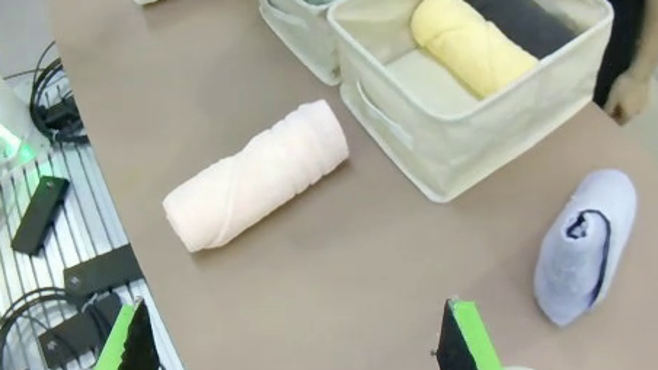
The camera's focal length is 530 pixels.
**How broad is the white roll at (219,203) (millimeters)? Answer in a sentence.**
To fit around the white roll at (219,203), the fingers should spread 73 millimeters.

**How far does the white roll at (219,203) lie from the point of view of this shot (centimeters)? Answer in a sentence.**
The white roll at (219,203) sits 56.1 centimeters from the camera.

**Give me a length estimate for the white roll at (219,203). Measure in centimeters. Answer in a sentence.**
The actual length of the white roll at (219,203) is close to 21.2 centimeters.

